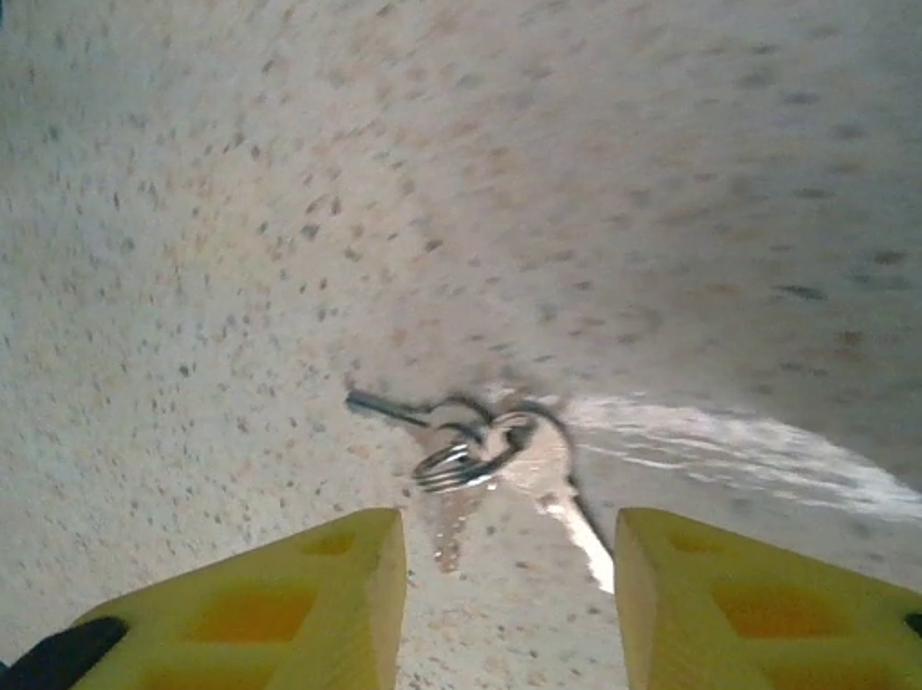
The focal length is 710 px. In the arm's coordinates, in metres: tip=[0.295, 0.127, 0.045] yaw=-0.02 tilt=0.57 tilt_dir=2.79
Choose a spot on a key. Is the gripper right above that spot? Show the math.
Key: at (541, 470)
Going straight down, the gripper lands at: (616, 427)
Gap right in the picture ≈ -0.016 m
Gap up in the picture ≈ -0.013 m
Picture right, in the arm's axes = (cos(yaw), sin(yaw)) = (cos(-0.02), sin(-0.02)) = (1.000, -0.020)
Picture up, in the arm's axes = (-sin(yaw), cos(yaw)) = (0.020, 1.000)
Move = gap right × picture right + gap up × picture up = -0.016 × (1.000, -0.020) + (-0.013) × (0.020, 1.000) = (-0.016, -0.013) m
Goal = tip + move = (0.295, 0.127) + (-0.016, -0.013) = (0.279, 0.114) m
Distance to move = √((-0.016)² + (-0.013)²) = 0.021 m
Lined up (within 0.02 m)? 0.021 ≥ 0.02, so no
